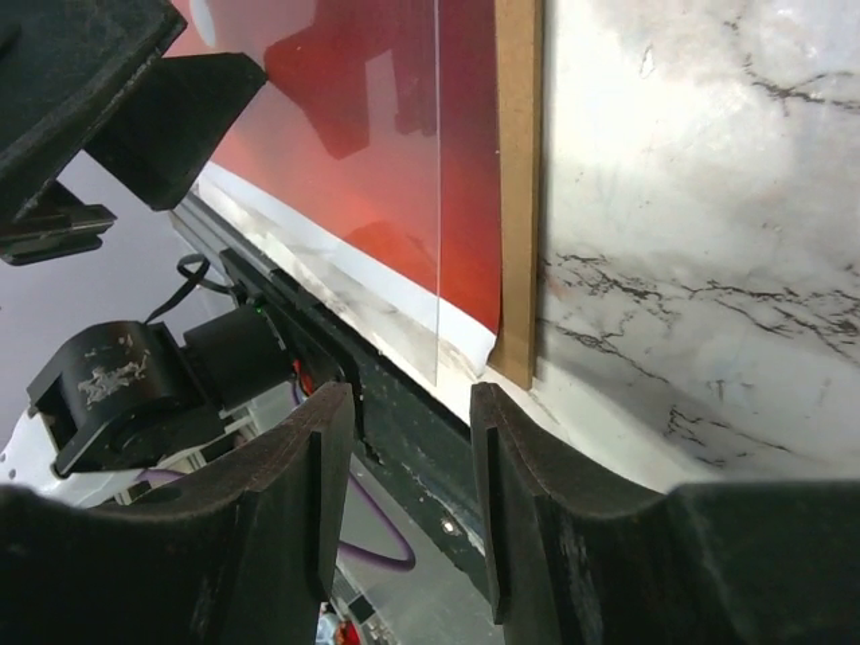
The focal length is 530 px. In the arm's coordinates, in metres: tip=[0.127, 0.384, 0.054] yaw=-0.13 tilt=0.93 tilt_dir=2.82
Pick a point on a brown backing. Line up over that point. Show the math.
Brown backing: at (518, 19)
Where the gripper would land: (511, 338)
Offset right in the image ≈ -0.007 m
Offset up in the image ≈ 0.089 m
Image right, in the arm's axes = (cos(yaw), sin(yaw)) = (cos(-0.13), sin(-0.13)) = (0.992, -0.130)
Image up, in the arm's axes = (-sin(yaw), cos(yaw)) = (0.130, 0.992)
Move = offset right × image right + offset up × image up = -0.007 × (0.992, -0.130) + 0.089 × (0.130, 0.992) = (0.005, 0.089) m
New position = tip + move = (0.127, 0.384) + (0.005, 0.089) = (0.132, 0.473) m
Distance to move = √(0.005² + 0.089²) = 0.089 m
Lined up to begin with (within 0.02 m)? 0.089 ≥ 0.02, so no
